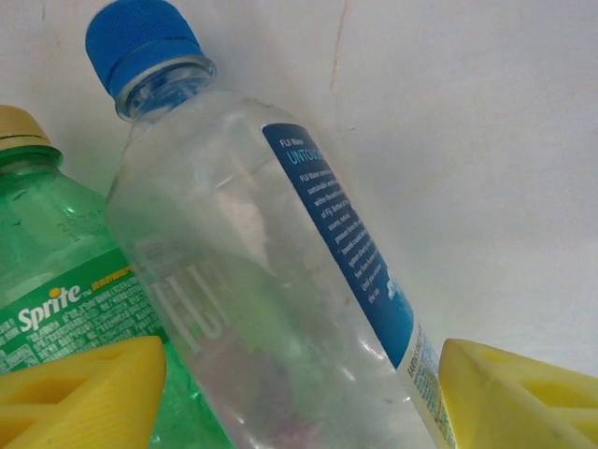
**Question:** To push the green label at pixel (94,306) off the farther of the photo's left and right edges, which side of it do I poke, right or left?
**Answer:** Left

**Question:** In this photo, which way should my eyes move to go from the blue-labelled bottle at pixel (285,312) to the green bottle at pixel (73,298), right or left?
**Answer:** Left

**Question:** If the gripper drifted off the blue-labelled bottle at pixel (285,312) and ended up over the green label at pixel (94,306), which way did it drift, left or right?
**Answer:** Left

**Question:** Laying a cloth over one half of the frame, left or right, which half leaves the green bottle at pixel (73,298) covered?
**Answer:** Left

